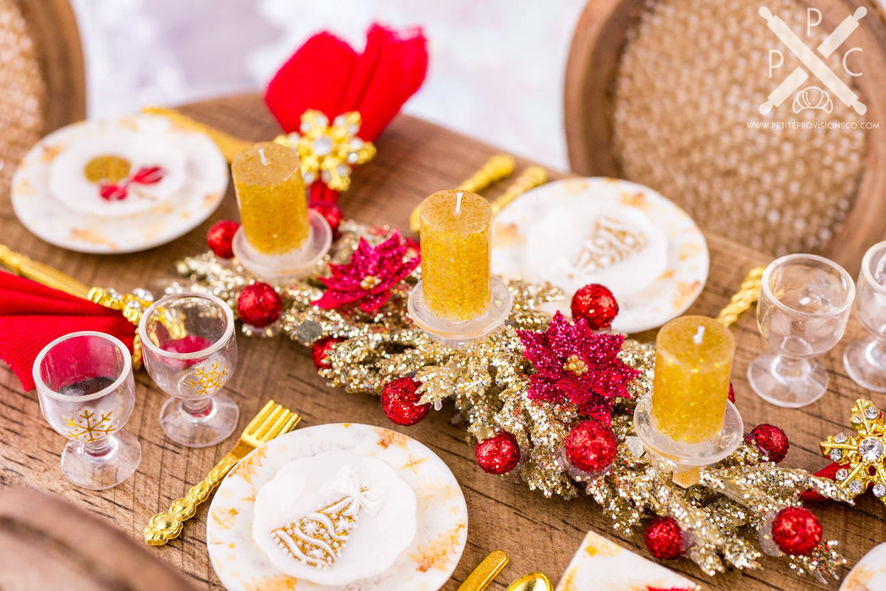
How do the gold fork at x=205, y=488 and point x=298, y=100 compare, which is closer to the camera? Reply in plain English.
The nearer one is the gold fork at x=205, y=488.
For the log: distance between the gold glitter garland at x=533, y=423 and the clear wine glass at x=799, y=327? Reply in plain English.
roughly 2.8 cm
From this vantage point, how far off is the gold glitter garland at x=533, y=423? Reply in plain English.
Depth: 12.8 cm.
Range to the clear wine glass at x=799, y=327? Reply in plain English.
About 13.0 cm from the camera.
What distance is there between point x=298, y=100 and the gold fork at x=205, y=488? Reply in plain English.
Just about 6.0 cm.
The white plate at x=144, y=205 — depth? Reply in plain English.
15.9 cm, roughly.
